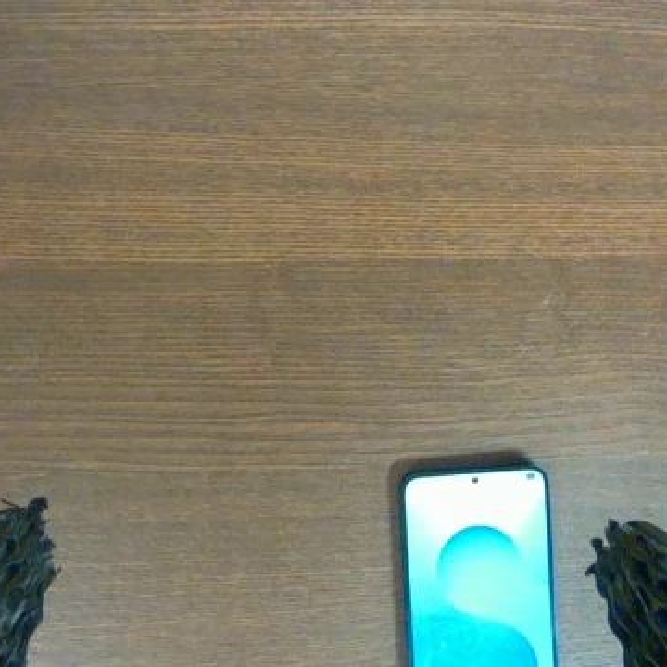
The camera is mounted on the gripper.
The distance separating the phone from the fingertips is 23 centimeters.
